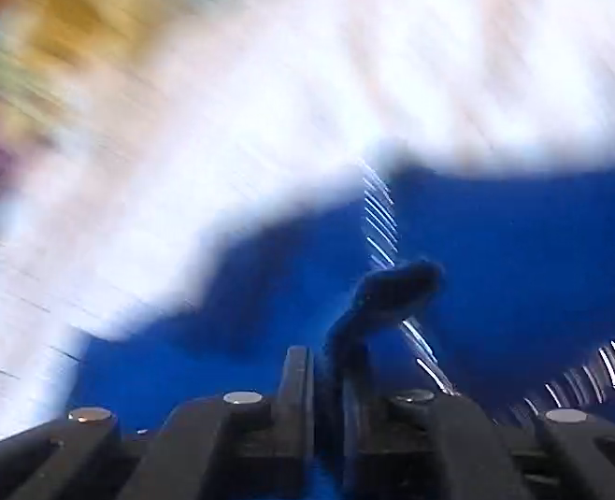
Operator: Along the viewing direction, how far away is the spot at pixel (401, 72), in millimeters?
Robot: About 424 mm.
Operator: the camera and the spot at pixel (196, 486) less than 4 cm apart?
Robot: No.
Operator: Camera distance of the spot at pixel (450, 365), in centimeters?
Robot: About 27.5 cm.
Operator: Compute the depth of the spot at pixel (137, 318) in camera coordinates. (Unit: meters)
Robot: About 0.465 m.
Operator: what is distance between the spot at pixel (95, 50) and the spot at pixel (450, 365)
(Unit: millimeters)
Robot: About 749 mm.
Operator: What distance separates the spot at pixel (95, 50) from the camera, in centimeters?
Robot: About 86.8 cm.
